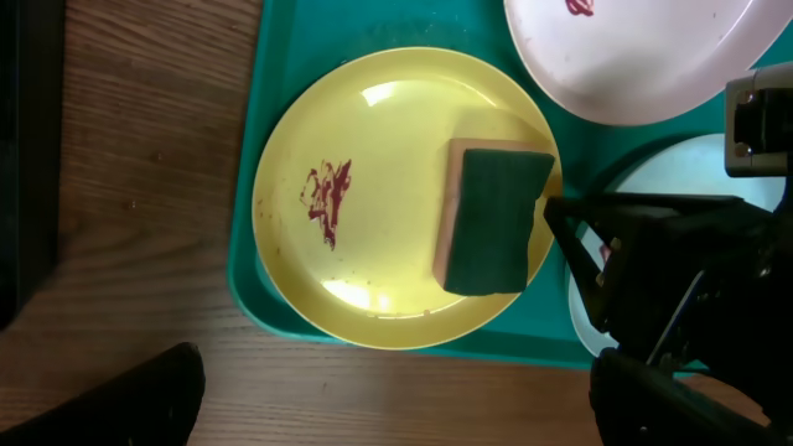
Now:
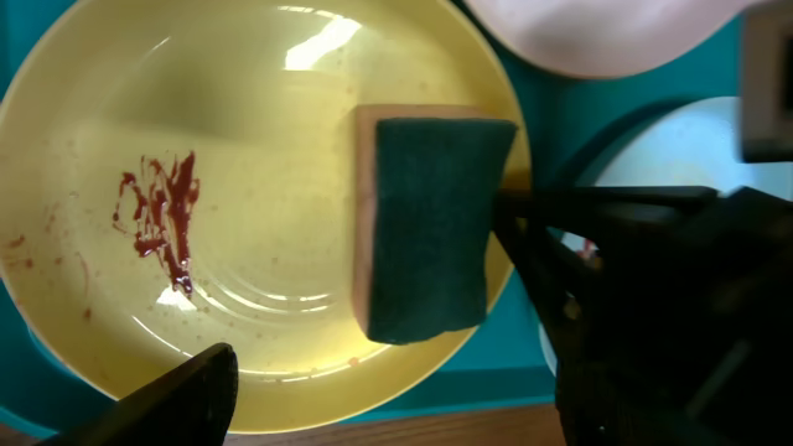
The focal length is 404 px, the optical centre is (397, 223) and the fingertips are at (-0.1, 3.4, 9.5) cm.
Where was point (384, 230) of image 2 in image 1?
[462, 218]
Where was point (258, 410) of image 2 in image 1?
[362, 332]
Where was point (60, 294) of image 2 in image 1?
[269, 235]
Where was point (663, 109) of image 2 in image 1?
[669, 143]
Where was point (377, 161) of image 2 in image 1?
[462, 174]
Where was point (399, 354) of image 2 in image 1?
[458, 311]
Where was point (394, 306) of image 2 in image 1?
[464, 268]
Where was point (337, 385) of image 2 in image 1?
[414, 326]
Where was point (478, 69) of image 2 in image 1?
[530, 119]
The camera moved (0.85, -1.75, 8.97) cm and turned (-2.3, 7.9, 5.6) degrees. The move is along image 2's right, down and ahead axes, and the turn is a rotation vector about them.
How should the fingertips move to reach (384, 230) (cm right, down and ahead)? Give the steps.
Match in image 1: (462, 218)
Lens distortion: small
With the camera's turn undone = (462, 218) rotated by (2.3, -7.9, -5.6) degrees = (404, 198)
Parallax in y = 198 − 230 = -32 px
Pixels from centre = 198 − 223 = -25 px
Depth = (focal length × move down − pixels from centre × move ahead) / parallax = (404 × (-1.75) − (-25) × 8.97) / (-32) = (-707 − (-224.25)) / (-32) = -482.75 / (-32) = 15.1 cm
Right of the camera = (x − centre x) × depth / focal length = (384 − 397) × 15.1 / 404 = -0.5 cm
Down from the camera = (y − centre y) × depth / focal length = (230 − 223) × 15.1 / 404 = 0.3 cm
Offset = (right, down, depth) − fingertips = (-0.5, 0.3, 15.1) − (-0.1, 3.4, 9.5) = (-0.4, -3.1, 5.6) cm
Between the fingers? no
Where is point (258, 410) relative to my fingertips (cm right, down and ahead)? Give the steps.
Match in image 1: (362, 332)
Lens distortion: small
With the camera's turn undone = (362, 332) rotated by (2.3, -7.9, -5.6) degrees = (316, 322)
Parallax in y = 322 − 410 = -88 px
Pixels from centre = 322 − 223 = 99 px
Depth = (focal length × move down − pixels from centre × move ahead) / parallax = (404 × (-1.75) − 99 × 8.97) / (-88) = (-707 − 888.03) / (-88) = -1595.03 / (-88) = 18.1 cm
Right of the camera = (x − centre x) × depth / focal length = (258 − 397) × 18.1 / 404 = -6.2 cm
Down from the camera = (y − centre y) × depth / focal length = (410 − 223) × 18.1 / 404 = 8.4 cm
Offset = (right, down, depth) − fingertips = (-6.2, 8.4, 18.1) − (-0.1, 3.4, 9.5) = (-6.1, 5.0, 8.6) cm
Between the fingers? no
